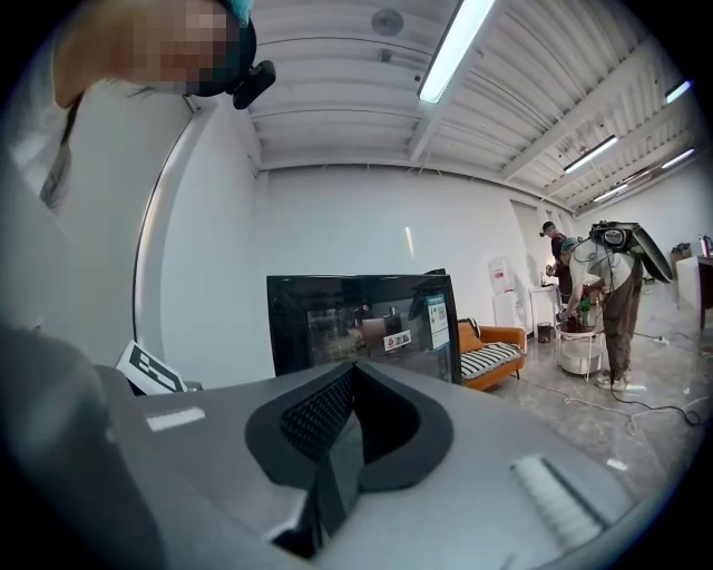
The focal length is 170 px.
(1) Is point (284, 170) at a shallower depth than point (223, 308)?
Solution: no
(2) Point (303, 189) — depth?
Solution: 1.79 meters
(3) Point (309, 168): less than 0.76 meters from camera?
Solution: no
(4) What is the true 3D distance from point (284, 170) to point (223, 308)?
Solution: 1.77 meters
(5) How far from the camera would you say point (375, 154) is?
Solution: 1.78 meters
(6) What's the 3D distance point (303, 189) to point (375, 154)?
Solution: 0.99 meters
(7) Give me the range from the camera to point (273, 215).
Solution: 1.71 meters
